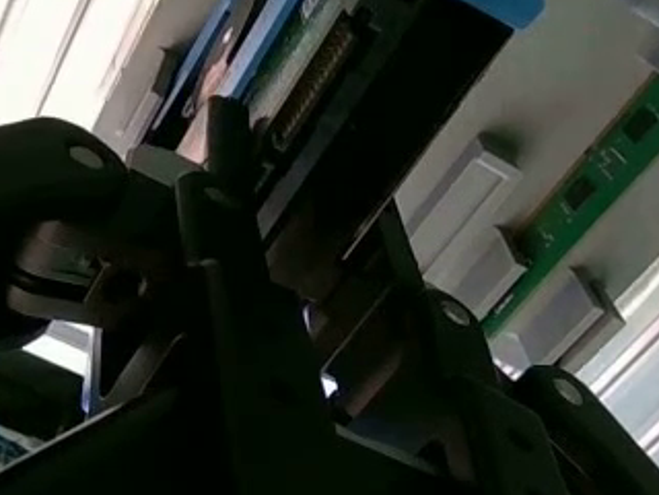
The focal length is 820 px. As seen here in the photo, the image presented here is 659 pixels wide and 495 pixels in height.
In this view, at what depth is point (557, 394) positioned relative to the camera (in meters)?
0.12

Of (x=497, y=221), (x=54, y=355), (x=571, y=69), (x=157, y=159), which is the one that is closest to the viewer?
(x=157, y=159)

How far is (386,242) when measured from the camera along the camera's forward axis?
0.14 m

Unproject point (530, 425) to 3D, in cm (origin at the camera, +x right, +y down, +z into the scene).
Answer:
(2.4, 2.1, 10.2)

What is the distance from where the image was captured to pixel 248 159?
5.14 inches

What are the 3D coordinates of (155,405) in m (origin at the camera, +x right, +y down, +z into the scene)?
(-0.018, 0.016, 0.083)

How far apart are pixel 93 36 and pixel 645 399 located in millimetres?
274

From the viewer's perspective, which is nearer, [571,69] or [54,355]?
[571,69]

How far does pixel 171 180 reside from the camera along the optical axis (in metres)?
0.12

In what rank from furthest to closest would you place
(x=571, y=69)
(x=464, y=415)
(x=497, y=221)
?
1. (x=497, y=221)
2. (x=571, y=69)
3. (x=464, y=415)

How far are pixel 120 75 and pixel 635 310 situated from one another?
0.22m

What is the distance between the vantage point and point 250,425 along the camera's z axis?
0.08 metres

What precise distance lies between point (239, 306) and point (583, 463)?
5.5 cm

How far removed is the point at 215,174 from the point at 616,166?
0.651 feet

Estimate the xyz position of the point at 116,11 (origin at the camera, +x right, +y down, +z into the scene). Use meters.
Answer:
(-0.073, -0.081, 0.270)

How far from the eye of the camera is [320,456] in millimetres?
78

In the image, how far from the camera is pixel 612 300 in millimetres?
336

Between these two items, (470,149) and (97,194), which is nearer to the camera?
(97,194)

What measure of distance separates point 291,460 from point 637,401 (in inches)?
12.91

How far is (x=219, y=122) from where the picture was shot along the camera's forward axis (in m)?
0.14

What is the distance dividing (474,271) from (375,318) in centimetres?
18.9

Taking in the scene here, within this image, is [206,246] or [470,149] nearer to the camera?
[206,246]

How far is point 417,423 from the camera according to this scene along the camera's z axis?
0.368ft
